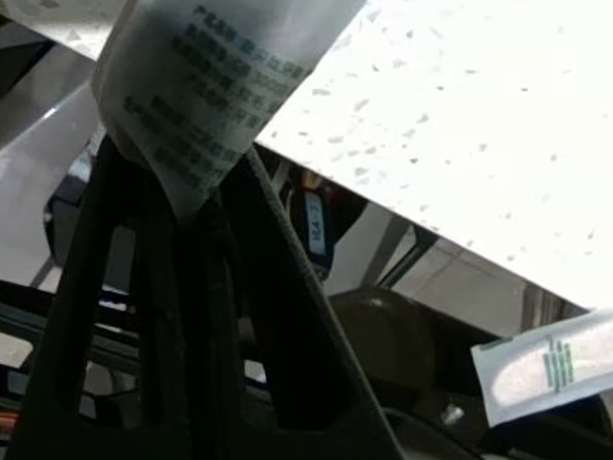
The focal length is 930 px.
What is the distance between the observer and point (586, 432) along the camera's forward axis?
573mm

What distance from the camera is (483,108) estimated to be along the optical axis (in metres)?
0.24

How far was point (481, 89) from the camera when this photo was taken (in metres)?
0.24

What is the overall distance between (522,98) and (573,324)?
8.7 cm

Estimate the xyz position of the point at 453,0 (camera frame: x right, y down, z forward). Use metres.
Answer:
(0.032, -0.052, 0.221)

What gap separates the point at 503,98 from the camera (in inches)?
9.50

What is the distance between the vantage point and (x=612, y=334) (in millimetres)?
305

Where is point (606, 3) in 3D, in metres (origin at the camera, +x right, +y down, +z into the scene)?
(0.067, -0.053, 0.233)

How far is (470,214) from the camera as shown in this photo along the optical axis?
0.858 ft

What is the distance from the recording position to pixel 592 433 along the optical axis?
578 millimetres

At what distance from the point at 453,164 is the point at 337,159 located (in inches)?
1.22

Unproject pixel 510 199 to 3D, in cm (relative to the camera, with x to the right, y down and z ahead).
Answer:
(5.2, -0.8, 26.3)

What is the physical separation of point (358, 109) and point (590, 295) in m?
0.11

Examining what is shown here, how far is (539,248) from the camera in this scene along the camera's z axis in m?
0.28

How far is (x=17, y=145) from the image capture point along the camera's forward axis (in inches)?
35.51

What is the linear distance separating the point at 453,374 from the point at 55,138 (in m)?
0.53
